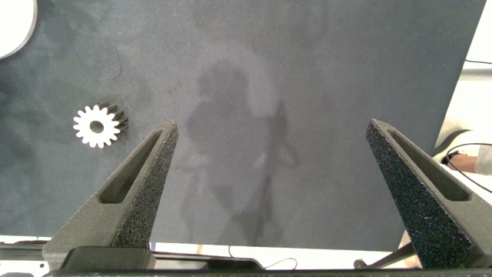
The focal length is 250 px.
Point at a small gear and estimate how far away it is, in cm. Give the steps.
Pixel: (101, 125)
Edges: (79, 137), (122, 111)
Apparent size = sqrt((122 - 79)^2 + (137 - 111)^2) = 50 px
Actual size ≈ 5.6 cm
Depth = focal length * actual size / apparent size = 250 * 5.6 / 50 = 28.0 cm
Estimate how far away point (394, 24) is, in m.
0.320
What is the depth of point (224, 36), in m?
0.301
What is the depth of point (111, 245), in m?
0.064
